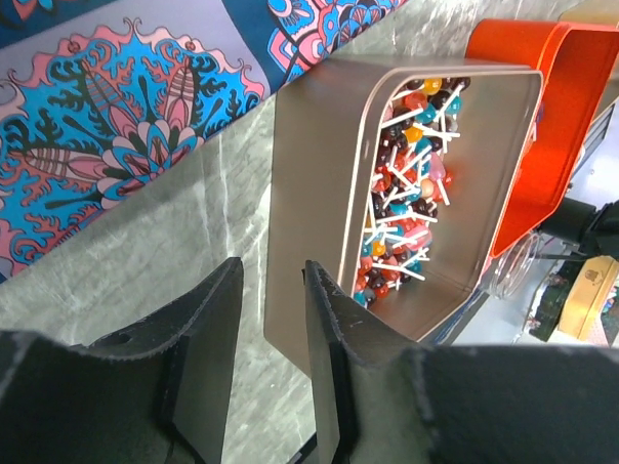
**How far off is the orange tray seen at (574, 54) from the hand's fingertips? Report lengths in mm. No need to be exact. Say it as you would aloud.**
Four hundred sixteen millimetres

